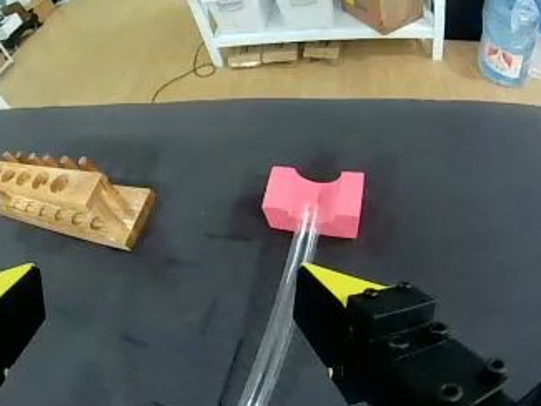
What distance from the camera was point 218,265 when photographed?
1.009 ft

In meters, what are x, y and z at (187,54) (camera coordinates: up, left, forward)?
(0.871, 0.466, 1.887)

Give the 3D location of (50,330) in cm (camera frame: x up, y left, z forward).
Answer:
(-13.9, 20.7, 28.8)

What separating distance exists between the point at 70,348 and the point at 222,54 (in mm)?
1762

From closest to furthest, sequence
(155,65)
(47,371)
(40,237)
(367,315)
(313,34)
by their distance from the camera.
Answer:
(367,315)
(47,371)
(40,237)
(313,34)
(155,65)

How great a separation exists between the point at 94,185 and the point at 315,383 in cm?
24.0

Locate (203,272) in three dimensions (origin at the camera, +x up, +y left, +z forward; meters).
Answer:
(-0.062, 0.057, 0.307)

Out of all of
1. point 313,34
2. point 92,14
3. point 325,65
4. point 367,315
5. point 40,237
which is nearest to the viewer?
point 367,315

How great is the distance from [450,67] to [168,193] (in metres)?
1.544

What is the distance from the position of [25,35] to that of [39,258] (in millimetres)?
4030

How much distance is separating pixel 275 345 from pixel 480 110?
31.9 cm

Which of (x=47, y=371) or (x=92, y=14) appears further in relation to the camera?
(x=92, y=14)

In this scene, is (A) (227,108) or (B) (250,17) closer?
(A) (227,108)

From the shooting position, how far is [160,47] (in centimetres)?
200.7

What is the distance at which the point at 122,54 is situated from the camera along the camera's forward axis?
82.05 inches

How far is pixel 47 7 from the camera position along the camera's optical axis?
3009 millimetres

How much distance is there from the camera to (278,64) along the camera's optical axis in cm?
165.4

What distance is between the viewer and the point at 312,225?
285 mm

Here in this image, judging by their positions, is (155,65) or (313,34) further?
(155,65)

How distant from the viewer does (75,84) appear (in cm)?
202.6

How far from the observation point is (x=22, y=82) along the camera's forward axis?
7.452 feet

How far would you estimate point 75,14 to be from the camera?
282.4cm

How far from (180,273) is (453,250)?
0.242 metres
